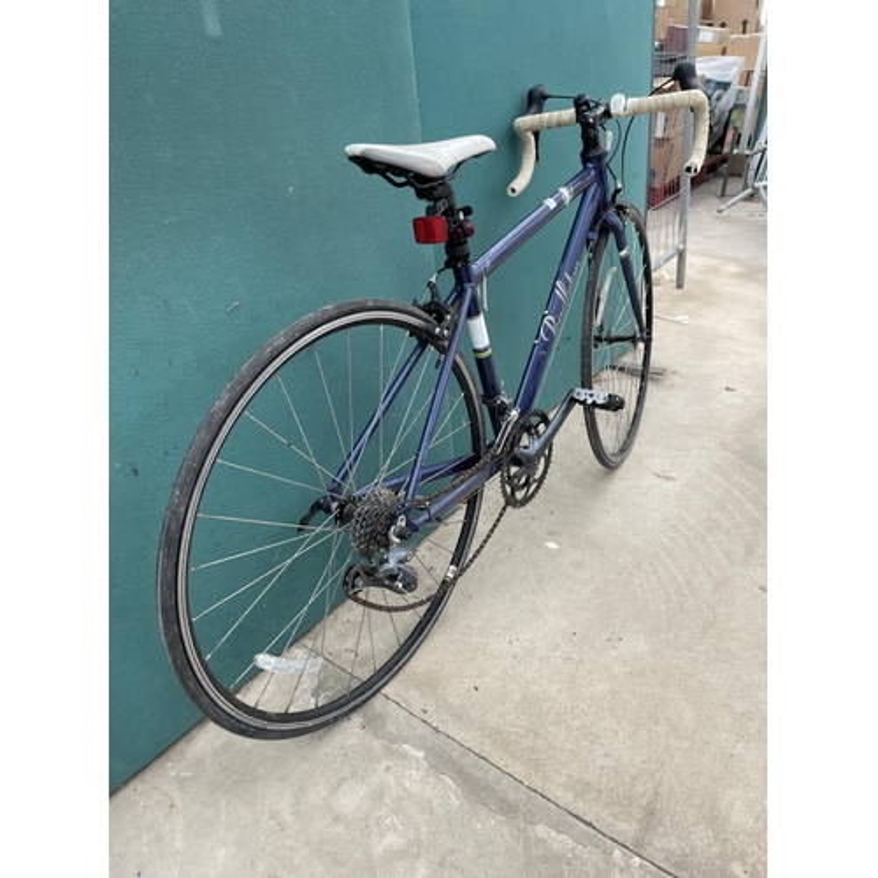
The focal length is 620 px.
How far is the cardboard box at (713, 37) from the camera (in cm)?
679.3
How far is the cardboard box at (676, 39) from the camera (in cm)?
378.3
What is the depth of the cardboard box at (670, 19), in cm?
387.5
